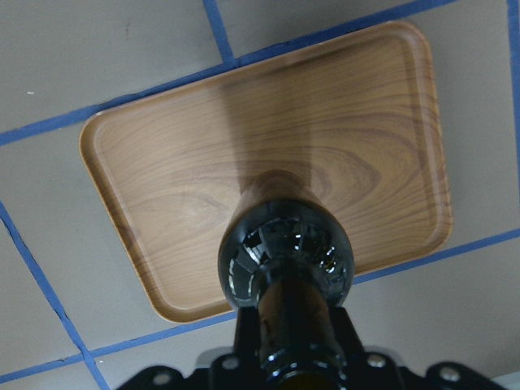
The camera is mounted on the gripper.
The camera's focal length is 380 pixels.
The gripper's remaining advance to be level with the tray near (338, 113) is 18.7 centimetres.
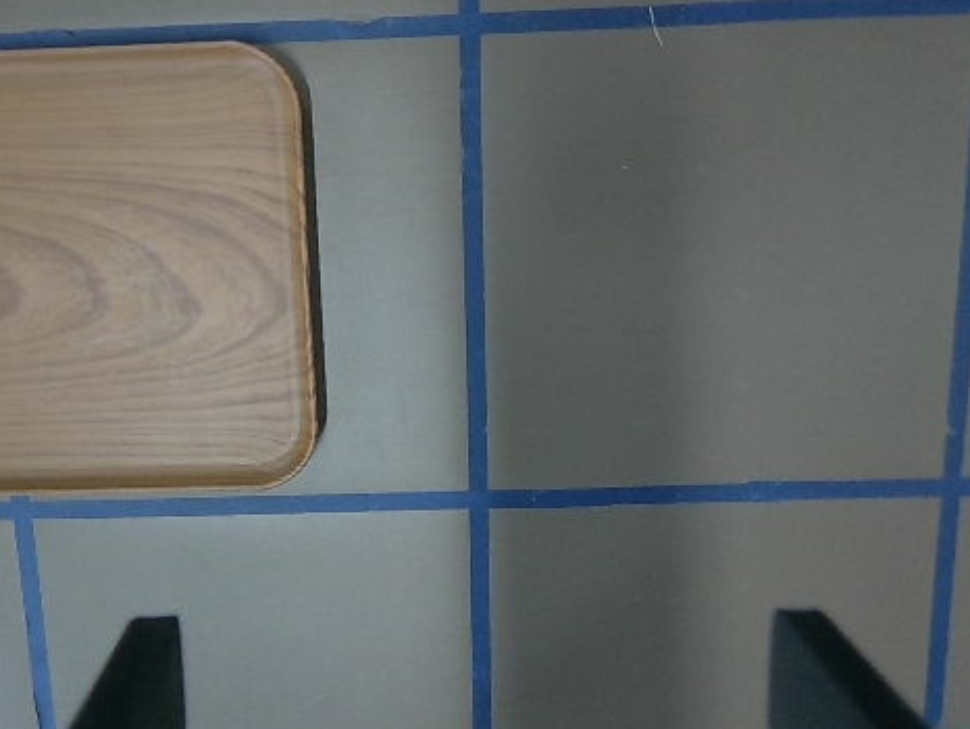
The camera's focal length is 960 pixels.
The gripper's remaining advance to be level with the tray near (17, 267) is 33.2 centimetres.
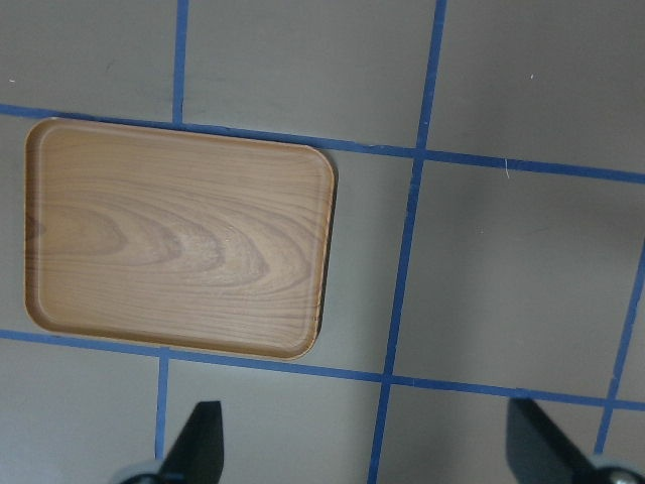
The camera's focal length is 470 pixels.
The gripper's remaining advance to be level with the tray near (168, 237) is 32.8 centimetres.
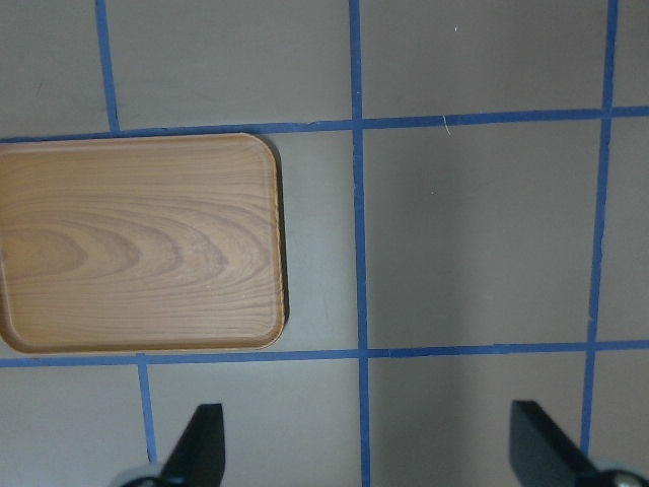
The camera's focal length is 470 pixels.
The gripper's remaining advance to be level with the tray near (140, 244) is 33.4 centimetres.
